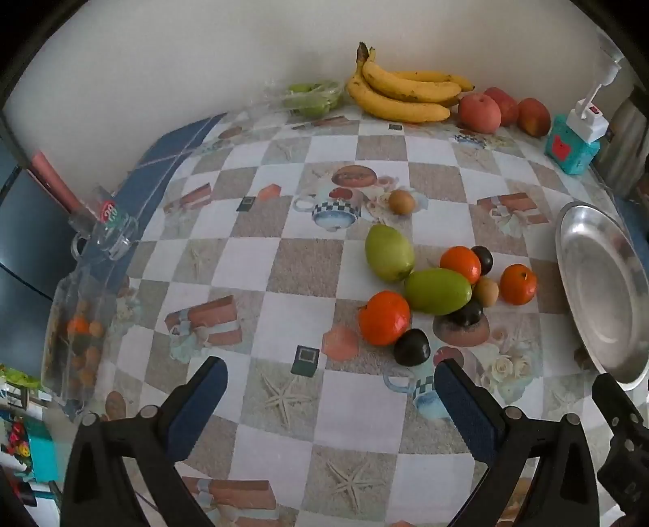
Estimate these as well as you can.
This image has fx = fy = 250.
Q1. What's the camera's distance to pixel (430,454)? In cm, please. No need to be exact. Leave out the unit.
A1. 14

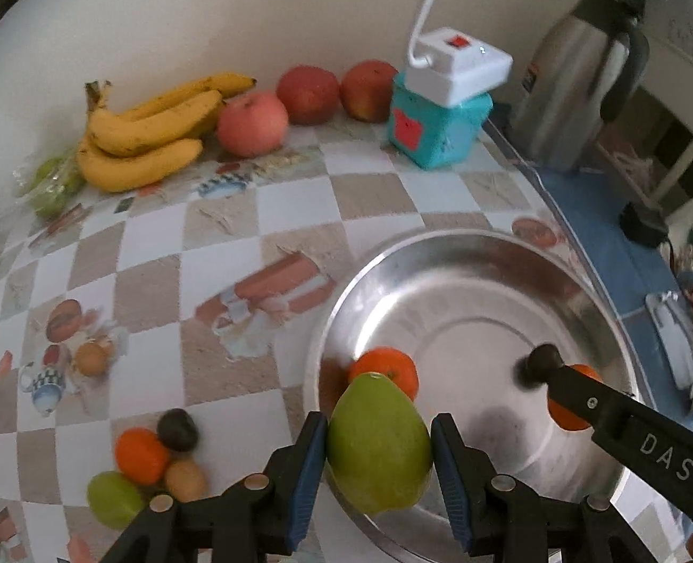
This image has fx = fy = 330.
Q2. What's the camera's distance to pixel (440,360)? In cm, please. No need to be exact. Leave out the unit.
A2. 20

